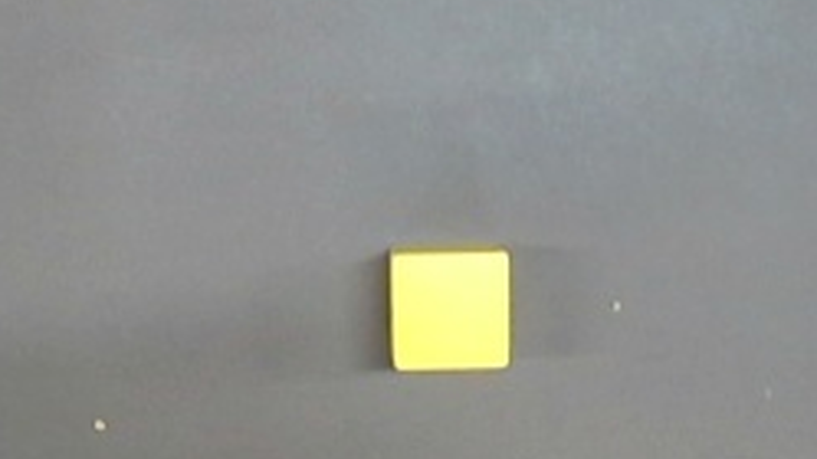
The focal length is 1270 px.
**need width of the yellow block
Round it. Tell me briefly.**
5 centimetres, roughly.

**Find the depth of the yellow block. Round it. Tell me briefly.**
Around 55 centimetres.

